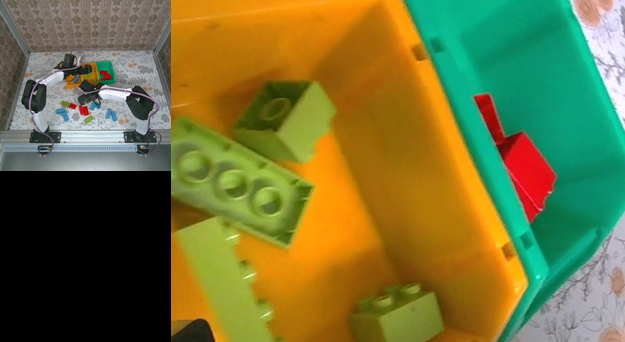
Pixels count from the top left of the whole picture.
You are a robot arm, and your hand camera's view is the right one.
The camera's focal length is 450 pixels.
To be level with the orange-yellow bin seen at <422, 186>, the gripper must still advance 10.5 centimetres.
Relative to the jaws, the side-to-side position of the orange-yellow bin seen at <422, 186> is 0.4 centimetres to the left.
